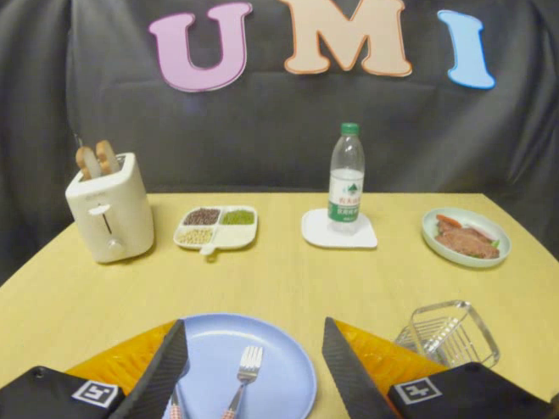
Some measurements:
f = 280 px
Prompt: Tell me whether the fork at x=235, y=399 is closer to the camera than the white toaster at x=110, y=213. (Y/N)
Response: Y

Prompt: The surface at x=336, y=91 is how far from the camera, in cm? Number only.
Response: 65.5

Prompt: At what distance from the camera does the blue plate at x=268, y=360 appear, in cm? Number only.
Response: 27.5

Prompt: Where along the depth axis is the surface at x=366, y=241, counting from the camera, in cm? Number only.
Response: 50.7

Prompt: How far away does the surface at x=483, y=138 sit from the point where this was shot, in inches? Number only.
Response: 25.3

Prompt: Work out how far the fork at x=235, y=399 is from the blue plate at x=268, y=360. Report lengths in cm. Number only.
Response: 6.9

